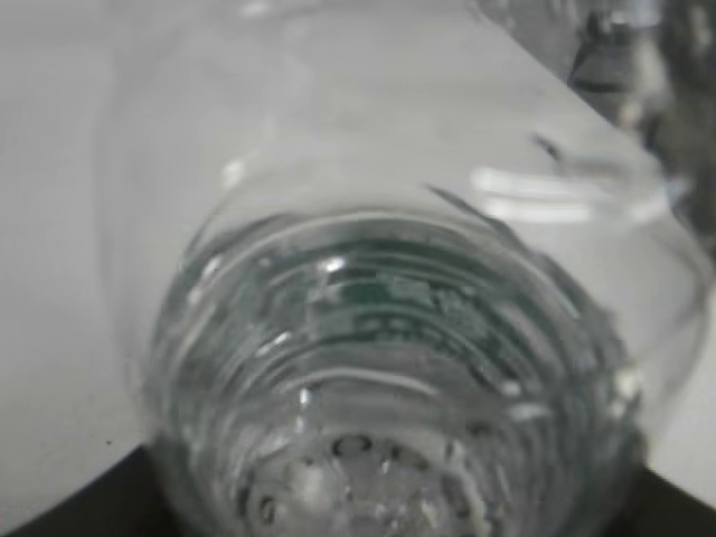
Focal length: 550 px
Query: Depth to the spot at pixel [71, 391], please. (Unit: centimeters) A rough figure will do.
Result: 20 centimetres
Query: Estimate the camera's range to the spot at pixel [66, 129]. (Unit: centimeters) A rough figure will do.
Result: 26 centimetres
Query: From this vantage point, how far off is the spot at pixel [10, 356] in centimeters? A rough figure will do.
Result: 20 centimetres
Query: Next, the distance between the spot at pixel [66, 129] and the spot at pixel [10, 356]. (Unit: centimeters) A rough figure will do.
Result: 11 centimetres
